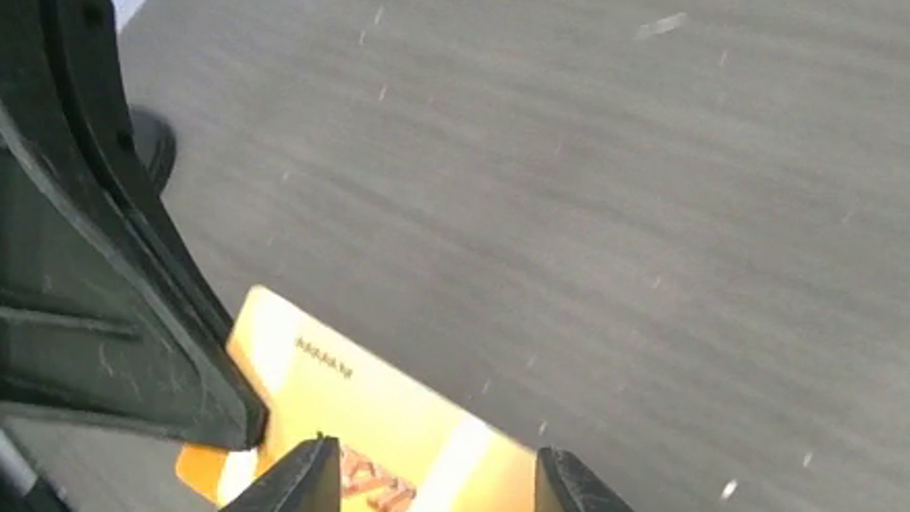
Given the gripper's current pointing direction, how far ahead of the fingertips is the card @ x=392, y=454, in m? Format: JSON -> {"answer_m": 0.027}
